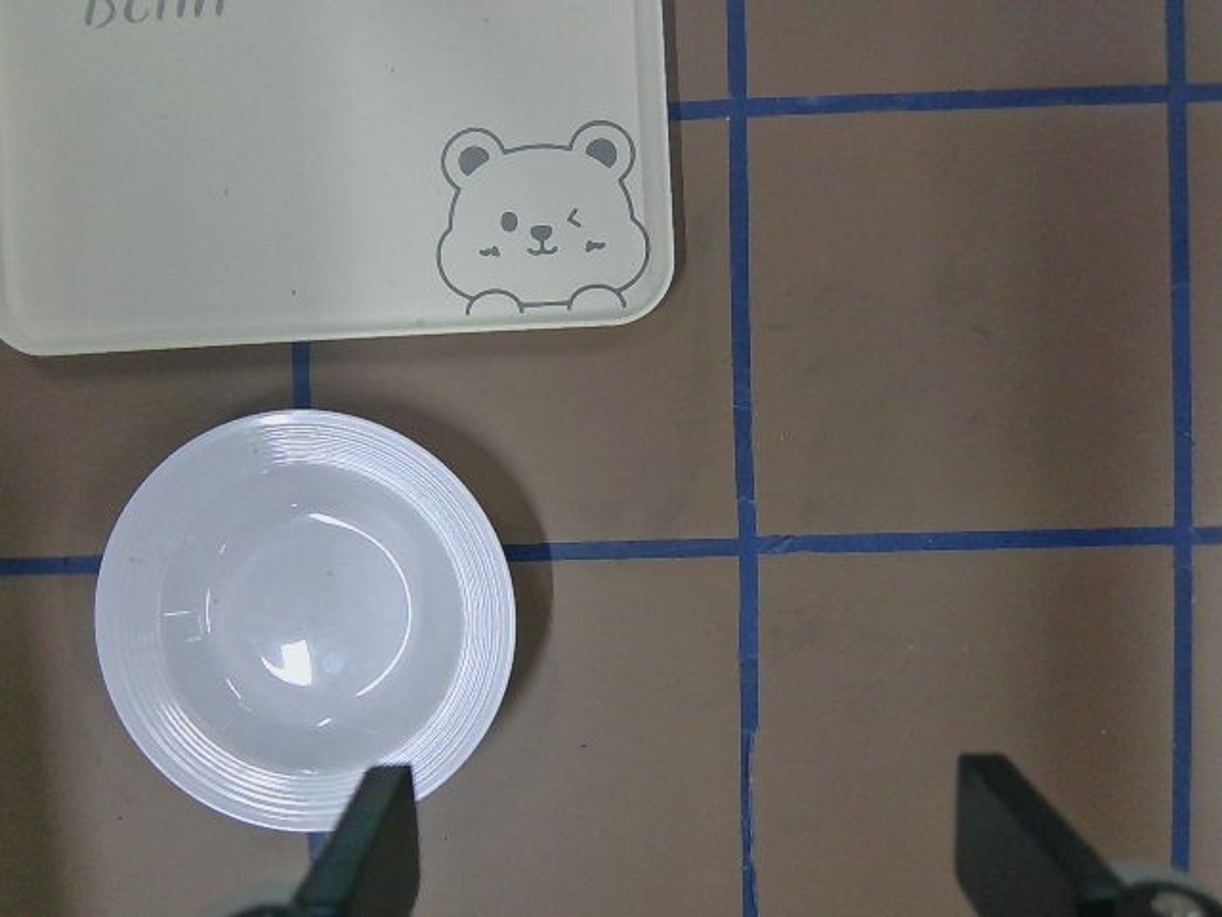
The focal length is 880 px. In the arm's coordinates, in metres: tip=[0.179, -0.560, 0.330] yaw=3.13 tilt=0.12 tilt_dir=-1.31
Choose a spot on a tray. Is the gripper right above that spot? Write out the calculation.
Tray: pixel (231, 170)
Where the gripper would land: (660, 580)
Offset right in the image ≈ -0.231 m
Offset up in the image ≈ 0.225 m
Image right, in the arm's axes = (cos(yaw), sin(yaw)) = (cos(3.13), sin(3.13)) = (-1.000, 0.012)
Image up, in the arm's axes = (-sin(yaw), cos(yaw)) = (-0.012, -1.000)
Move = offset right · image right + offset up · image up = -0.231 · (-1.000, 0.012) + 0.225 · (-0.012, -1.000) = (0.228, -0.228) m
Target = tip + move = (0.179, -0.560) + (0.228, -0.228) = (0.407, -0.788) m
Distance to move = √(0.228² + (-0.228)²) = 0.322 m
Lined up (within 0.02 m)? 0.322 ≥ 0.02, so no
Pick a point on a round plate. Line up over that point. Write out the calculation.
Round plate: pixel (302, 621)
Where the gripper would land: (660, 580)
Offset right in the image ≈ -0.197 m
Offset up in the image ≈ -0.020 m
Image right, in the arm's axes = (cos(yaw), sin(yaw)) = (cos(3.13), sin(3.13)) = (-1.000, 0.012)
Image up, in the arm's axes = (-sin(yaw), cos(yaw)) = (-0.012, -1.000)
Move = offset right · image right + offset up · image up = -0.197 · (-1.000, 0.012) + (-0.020) · (-0.012, -1.000) = (0.197, 0.018) m
Target = tip + move = (0.179, -0.560) + (0.197, 0.018) = (0.376, -0.542) m
Distance to move = √(0.197² + 0.018²) = 0.198 m
Lined up before moving (within 0.02 m)? 0.198 ≥ 0.02, so no
